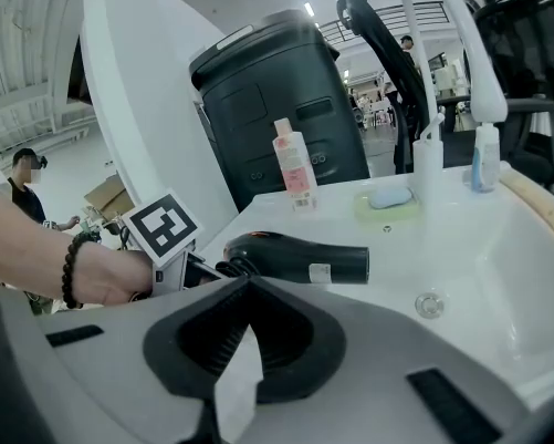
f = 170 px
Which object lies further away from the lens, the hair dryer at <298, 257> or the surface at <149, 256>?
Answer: hair dryer at <298, 257>
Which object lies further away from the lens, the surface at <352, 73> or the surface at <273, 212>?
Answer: surface at <352, 73>
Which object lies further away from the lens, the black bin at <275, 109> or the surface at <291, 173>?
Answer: black bin at <275, 109>
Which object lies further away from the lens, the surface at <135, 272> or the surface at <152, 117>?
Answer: surface at <152, 117>
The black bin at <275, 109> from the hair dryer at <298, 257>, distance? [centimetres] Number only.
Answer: 49.4
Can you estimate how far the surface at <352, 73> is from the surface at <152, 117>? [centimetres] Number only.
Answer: 627.1
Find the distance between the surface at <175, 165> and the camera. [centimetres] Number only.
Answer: 43.2
